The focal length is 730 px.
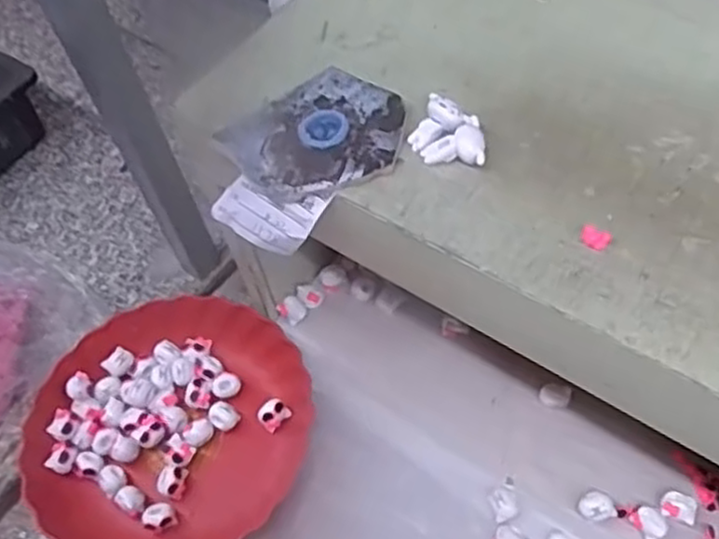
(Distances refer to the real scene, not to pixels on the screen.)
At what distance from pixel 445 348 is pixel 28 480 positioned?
37.4 centimetres

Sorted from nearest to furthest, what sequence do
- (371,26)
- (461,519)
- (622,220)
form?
(622,220) → (371,26) → (461,519)

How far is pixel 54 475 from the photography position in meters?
0.615

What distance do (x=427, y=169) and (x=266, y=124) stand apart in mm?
107

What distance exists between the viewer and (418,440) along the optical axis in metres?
0.623

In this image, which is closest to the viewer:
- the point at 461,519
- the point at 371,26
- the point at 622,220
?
the point at 622,220

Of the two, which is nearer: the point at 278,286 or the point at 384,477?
the point at 384,477

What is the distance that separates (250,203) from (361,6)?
0.186 metres

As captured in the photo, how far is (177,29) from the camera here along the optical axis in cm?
103.8

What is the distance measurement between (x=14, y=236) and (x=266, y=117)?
1.583ft

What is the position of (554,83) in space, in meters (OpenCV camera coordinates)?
(0.124, -0.118, 0.460)

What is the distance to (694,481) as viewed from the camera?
56.8 cm

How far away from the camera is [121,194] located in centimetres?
83.6

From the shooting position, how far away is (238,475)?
633 millimetres

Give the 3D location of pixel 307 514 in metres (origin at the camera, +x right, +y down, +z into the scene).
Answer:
(-0.043, 0.206, 0.607)

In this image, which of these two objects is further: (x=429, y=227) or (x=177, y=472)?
(x=177, y=472)

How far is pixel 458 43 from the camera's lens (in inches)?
19.44

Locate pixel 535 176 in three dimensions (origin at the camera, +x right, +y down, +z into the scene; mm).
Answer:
(101, -53, 415)

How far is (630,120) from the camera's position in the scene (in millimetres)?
433

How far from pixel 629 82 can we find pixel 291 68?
21.7 centimetres

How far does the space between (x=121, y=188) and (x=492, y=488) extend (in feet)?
1.739

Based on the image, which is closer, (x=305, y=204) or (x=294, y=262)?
(x=305, y=204)

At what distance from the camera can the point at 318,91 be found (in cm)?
46.3
